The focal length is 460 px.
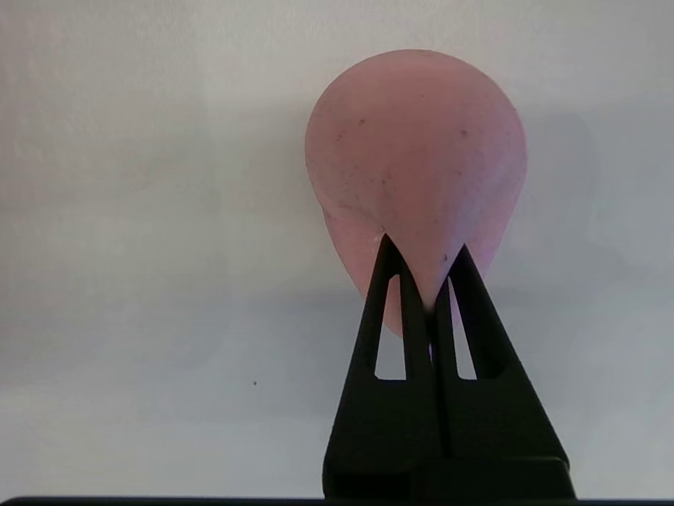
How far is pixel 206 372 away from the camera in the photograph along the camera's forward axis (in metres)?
0.22

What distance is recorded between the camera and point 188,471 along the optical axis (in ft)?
0.75

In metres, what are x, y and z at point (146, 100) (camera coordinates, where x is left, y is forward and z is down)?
(0.075, 0.185, -0.060)

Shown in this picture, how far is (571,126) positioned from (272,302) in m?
0.15

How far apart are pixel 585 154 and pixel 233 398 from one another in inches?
7.69

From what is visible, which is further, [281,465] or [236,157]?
[281,465]

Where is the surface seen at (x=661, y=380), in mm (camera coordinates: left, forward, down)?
(-161, 211, 63)

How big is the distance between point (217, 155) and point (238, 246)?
0.129 ft

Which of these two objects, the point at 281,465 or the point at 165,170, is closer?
the point at 165,170

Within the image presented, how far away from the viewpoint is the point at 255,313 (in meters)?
0.21

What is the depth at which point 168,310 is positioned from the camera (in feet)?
0.69

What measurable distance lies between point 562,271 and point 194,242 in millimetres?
166

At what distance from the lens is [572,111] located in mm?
181

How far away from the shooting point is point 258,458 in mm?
230

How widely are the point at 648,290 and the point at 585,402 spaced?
0.206 ft

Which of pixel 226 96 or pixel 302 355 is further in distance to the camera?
pixel 302 355

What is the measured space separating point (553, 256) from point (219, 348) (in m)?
0.16

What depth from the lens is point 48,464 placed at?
228 mm

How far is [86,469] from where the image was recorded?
22.8cm

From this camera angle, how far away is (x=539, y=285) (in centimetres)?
20.3

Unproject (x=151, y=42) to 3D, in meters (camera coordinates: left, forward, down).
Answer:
(0.071, 0.180, -0.081)
